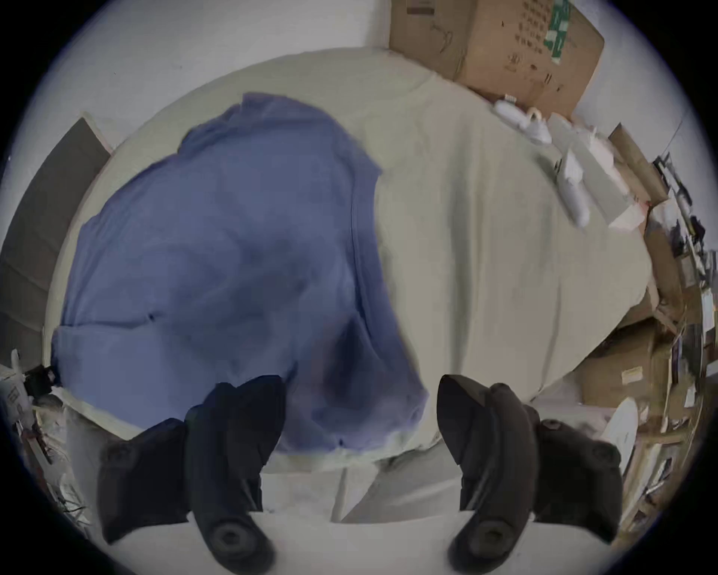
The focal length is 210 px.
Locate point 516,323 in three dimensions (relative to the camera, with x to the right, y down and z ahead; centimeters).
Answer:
(12.3, 2.8, 13.5)

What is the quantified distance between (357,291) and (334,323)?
0.026 m

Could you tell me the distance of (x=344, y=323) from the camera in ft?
0.448

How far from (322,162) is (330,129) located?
6.6 centimetres

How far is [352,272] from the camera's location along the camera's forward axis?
14.9 centimetres

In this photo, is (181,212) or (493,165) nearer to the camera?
(181,212)

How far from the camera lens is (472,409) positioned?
0.088m

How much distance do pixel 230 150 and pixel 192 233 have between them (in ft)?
0.425

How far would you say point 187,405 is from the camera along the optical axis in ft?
0.446

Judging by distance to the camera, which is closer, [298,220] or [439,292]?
[439,292]

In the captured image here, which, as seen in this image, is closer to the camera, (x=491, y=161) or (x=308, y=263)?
(x=308, y=263)

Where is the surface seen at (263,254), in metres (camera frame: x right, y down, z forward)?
(-0.075, -0.026, 0.155)

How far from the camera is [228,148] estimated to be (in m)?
0.197

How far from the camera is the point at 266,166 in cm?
18.2

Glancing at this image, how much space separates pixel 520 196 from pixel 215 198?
326 millimetres

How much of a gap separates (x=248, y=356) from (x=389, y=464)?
124 millimetres

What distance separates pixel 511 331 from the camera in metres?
0.133

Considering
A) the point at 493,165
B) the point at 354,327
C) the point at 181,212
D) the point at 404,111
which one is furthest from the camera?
the point at 404,111

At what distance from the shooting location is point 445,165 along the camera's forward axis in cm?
18.8

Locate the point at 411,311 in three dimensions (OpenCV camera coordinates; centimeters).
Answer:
(3.5, 1.5, 13.8)

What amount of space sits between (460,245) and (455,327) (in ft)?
0.214

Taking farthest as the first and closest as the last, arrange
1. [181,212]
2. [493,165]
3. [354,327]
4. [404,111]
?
[404,111]
[493,165]
[181,212]
[354,327]

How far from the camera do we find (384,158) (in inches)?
7.33
